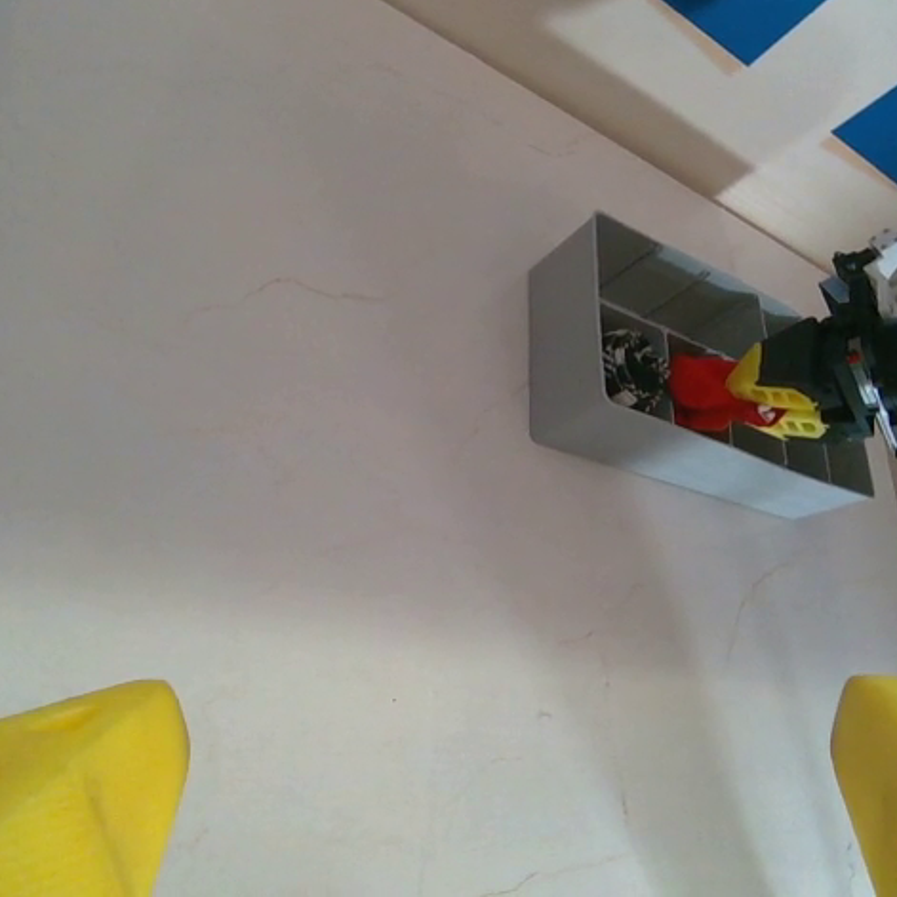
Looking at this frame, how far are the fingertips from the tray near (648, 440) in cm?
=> 44 centimeters
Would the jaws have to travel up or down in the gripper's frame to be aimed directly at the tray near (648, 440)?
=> down
